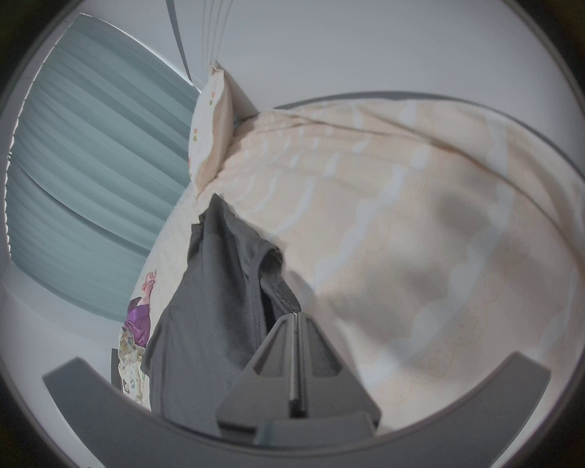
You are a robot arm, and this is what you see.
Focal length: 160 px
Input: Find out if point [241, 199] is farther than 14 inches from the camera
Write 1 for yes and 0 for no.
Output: 0
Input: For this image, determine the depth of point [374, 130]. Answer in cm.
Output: Somewhere near 14.5 centimetres.
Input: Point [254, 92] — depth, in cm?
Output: Point [254, 92] sits about 34.1 centimetres away.
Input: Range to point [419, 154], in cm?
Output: I'd estimate 10.3 centimetres.
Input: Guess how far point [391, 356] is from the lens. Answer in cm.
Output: Around 6.5 centimetres.
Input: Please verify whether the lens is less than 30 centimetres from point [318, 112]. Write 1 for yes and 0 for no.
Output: 1
